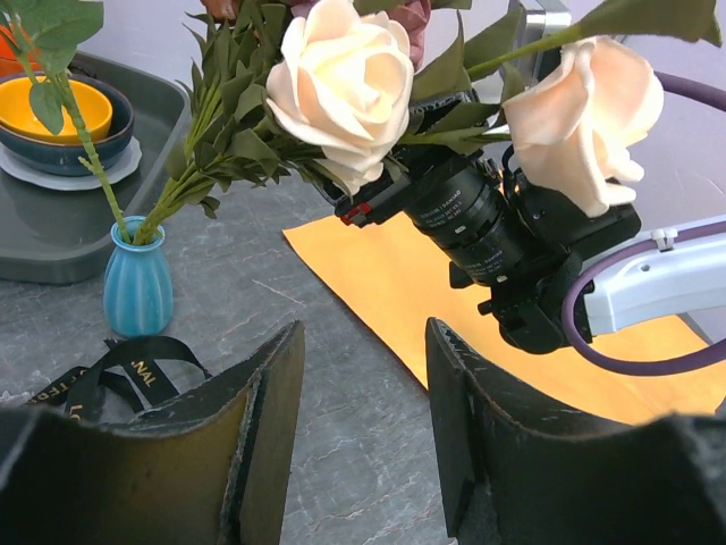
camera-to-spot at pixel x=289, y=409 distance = 118 mm
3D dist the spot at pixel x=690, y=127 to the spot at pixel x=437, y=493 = 821 mm
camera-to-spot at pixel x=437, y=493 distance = 428 mm
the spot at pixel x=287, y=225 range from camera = 596 mm
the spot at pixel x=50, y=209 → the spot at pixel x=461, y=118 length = 472 mm
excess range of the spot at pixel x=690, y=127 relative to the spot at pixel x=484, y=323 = 226 mm
